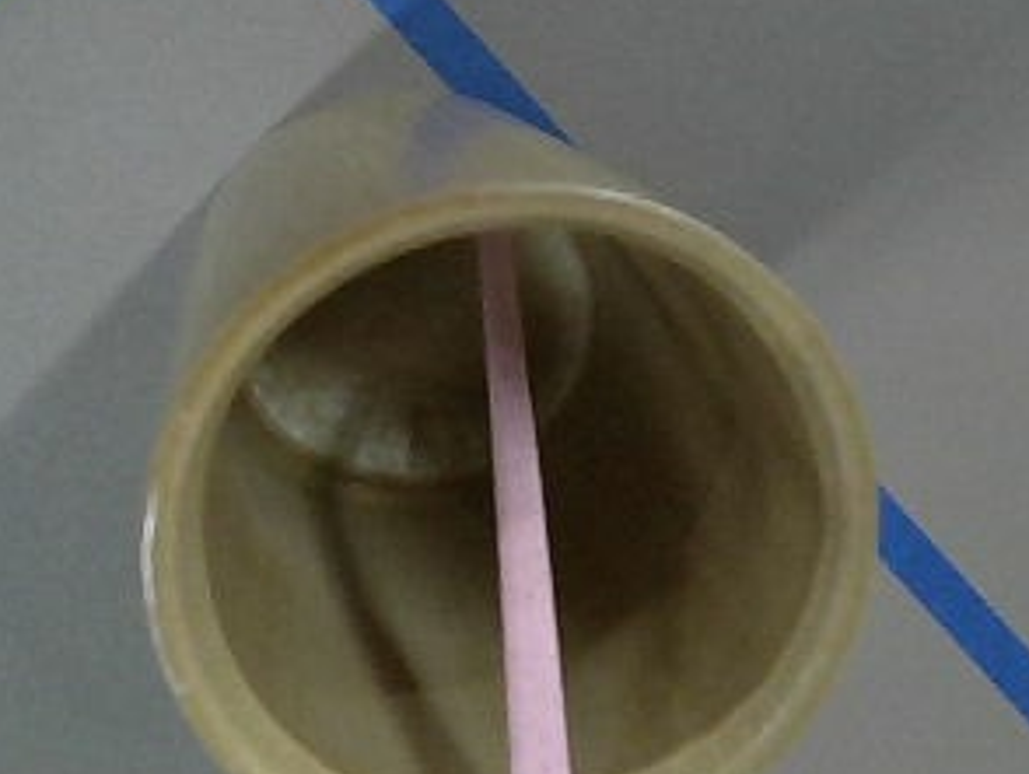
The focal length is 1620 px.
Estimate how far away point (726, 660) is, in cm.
19.6
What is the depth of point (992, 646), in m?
0.337
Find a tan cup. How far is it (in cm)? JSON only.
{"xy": [383, 737], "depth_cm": 20.4}
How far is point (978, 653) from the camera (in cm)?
33.7
